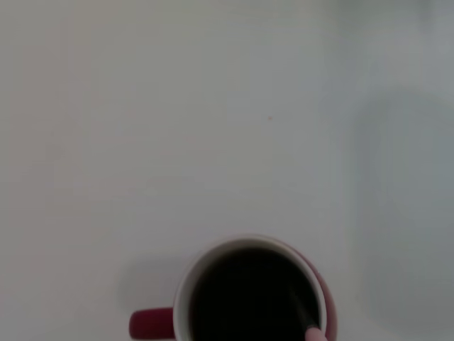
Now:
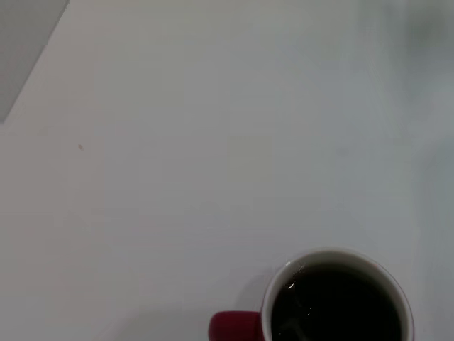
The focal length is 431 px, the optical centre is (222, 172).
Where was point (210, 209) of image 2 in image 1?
[137, 193]
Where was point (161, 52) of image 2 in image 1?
[74, 19]
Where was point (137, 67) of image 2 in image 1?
[49, 40]
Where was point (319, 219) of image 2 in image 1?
[249, 194]
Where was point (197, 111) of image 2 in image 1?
[117, 84]
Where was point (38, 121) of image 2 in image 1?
out of view
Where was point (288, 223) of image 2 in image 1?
[218, 200]
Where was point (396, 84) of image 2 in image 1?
[324, 37]
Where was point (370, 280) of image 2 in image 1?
[287, 263]
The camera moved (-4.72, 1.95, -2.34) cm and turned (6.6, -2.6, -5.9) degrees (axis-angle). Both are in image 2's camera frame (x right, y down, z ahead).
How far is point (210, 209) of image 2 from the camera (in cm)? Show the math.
Same point in image 1: (137, 193)
Lens distortion: small
With the camera's turn undone = (137, 193) rotated by (-6.6, 2.6, 5.9) degrees = (152, 235)
Disparity in x = 152 - 210 = -58 px
Pixels from centre = 152 - 222 = -70 px
Depth = (focal length * move right - pixels from centre * move ahead) / disparity = (431 * (-4.72) - (-70) * (-2.34)) / (-58) = (-2034.32 - 163.8) / (-58) = -2198.12 / (-58) = 37.9 cm
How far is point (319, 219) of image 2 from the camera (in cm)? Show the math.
Same point in image 1: (249, 194)
Lens distortion: small
With the camera's turn undone = (249, 194) rotated by (-6.6, 2.6, 5.9) degrees = (264, 248)
Disparity in x = 264 - 319 = -55 px
Pixels from centre = 264 - 222 = 42 px
Depth = (focal length * move right - pixels from centre * move ahead) / disparity = (431 * (-4.72) - 42 * (-2.34)) / (-55) = (-2034.32 - (-98.28)) / (-55) = -1936.04 / (-55) = 35.2 cm
